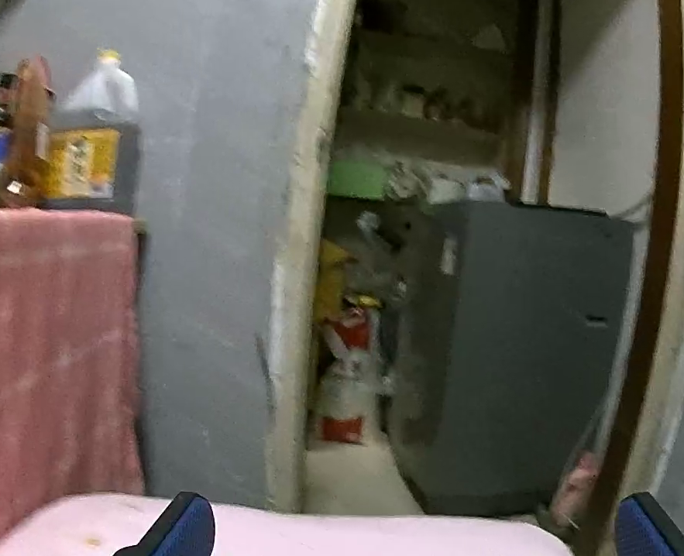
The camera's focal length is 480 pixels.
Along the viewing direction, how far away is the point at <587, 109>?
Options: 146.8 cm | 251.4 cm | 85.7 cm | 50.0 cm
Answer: 146.8 cm
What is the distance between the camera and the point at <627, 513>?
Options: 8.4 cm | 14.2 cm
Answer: 8.4 cm
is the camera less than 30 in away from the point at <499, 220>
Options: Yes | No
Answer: No
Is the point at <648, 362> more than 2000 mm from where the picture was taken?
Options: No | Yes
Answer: No
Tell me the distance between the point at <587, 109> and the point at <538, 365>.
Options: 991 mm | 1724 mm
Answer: 991 mm
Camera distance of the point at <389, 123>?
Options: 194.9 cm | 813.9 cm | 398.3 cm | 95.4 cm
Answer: 194.9 cm
